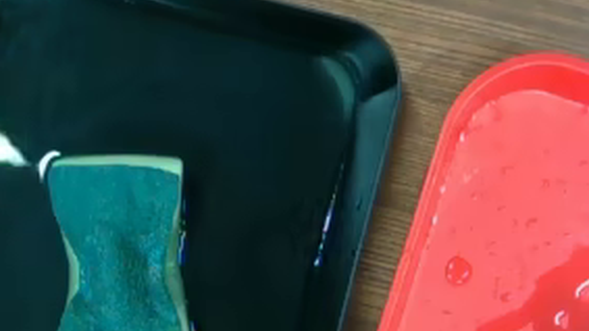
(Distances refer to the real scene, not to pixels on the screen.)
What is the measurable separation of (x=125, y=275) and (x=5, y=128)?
0.282ft

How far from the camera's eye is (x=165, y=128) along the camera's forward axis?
29.2 centimetres

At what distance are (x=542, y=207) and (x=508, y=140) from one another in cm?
3.4

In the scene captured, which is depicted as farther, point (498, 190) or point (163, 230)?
point (498, 190)

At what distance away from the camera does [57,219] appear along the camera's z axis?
10.38 inches

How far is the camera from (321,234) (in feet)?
0.994

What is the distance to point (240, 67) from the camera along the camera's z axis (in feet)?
0.975

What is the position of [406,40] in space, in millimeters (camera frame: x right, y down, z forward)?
(49, -56, 312)

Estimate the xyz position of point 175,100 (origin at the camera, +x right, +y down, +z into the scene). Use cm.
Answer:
(-5.3, -2.8, 29.3)

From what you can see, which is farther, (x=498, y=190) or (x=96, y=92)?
(x=498, y=190)

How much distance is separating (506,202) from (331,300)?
91 millimetres

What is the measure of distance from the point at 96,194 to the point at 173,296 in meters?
0.052

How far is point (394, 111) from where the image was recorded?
0.268 meters

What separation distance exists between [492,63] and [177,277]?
0.561 ft

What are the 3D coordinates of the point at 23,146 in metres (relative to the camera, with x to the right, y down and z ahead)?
(-0.118, -0.008, 0.284)

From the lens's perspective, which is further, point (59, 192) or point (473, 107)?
point (473, 107)

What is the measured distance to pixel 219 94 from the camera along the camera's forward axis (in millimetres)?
296

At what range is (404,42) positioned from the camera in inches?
12.27

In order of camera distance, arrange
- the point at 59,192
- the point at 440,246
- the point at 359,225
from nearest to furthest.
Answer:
1. the point at 59,192
2. the point at 359,225
3. the point at 440,246

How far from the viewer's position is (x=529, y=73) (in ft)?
1.015

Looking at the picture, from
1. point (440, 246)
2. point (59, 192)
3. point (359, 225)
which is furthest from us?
point (440, 246)

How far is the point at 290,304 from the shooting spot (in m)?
0.301

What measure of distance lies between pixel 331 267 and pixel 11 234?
0.140 m
